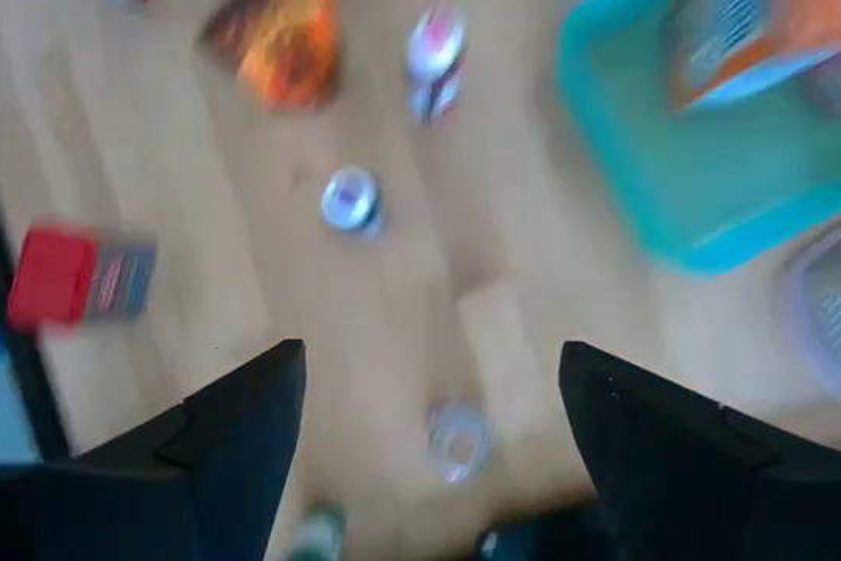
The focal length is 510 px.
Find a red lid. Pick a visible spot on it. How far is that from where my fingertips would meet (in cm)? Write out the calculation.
Where the fingertips would meet: at (439, 362), depth ~ 10.9 cm
Red lid: at (52, 285), depth ~ 31.6 cm
Ahead = object depth - fingertip depth = 31.6 - 10.9 = 20.7 cm
Right of the fingertips ~ -22.4 cm
Down from the fingertips ~ -1.3 cm
Straight-line distance = sqrt(ahead**2 + right**2 + down**2) = sqrt(20.7**2 + (-22.4)**2 + (-1.3)**2) = 30.5 cm
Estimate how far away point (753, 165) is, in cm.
36.6
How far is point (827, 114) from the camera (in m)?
0.361
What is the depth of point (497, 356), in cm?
38.1
